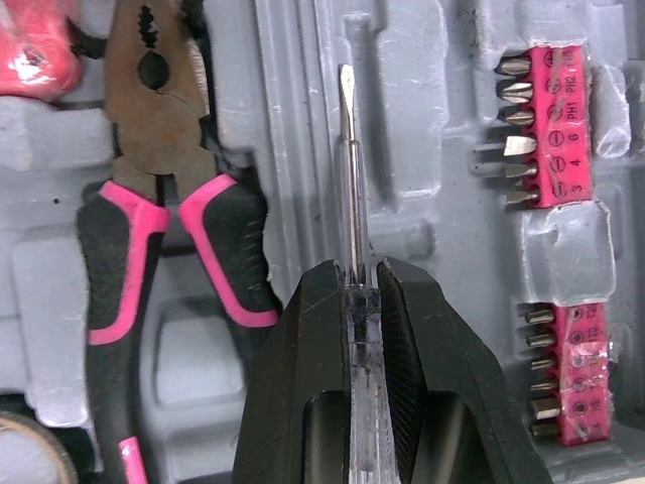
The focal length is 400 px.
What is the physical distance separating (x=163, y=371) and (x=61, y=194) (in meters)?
0.057

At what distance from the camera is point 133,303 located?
0.104 meters

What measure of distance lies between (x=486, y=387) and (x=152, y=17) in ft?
0.379

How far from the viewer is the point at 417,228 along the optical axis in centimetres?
12.1

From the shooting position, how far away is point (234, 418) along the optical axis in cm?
11.7

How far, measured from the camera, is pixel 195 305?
11.3 centimetres

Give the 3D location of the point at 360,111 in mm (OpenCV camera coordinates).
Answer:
(9, -37, 113)

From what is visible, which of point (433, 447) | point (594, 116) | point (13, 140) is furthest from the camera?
point (594, 116)

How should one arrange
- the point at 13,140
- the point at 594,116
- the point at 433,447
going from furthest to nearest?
the point at 594,116
the point at 13,140
the point at 433,447

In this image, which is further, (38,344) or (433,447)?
(38,344)

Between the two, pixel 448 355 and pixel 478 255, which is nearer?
pixel 448 355

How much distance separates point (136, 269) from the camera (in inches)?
4.09

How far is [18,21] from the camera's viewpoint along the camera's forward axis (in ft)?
0.316

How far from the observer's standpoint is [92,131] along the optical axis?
10.5 centimetres

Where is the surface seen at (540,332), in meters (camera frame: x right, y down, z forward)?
(0.068, 0.030, 0.128)

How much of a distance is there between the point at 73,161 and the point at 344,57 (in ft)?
0.261

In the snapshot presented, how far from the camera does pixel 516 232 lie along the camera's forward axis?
0.123 metres

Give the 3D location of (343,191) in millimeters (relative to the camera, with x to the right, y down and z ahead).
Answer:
(4, -13, 107)

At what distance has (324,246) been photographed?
0.111 metres

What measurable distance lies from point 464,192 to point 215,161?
74 millimetres

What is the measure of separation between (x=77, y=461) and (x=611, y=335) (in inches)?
6.93

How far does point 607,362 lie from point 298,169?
0.372 feet
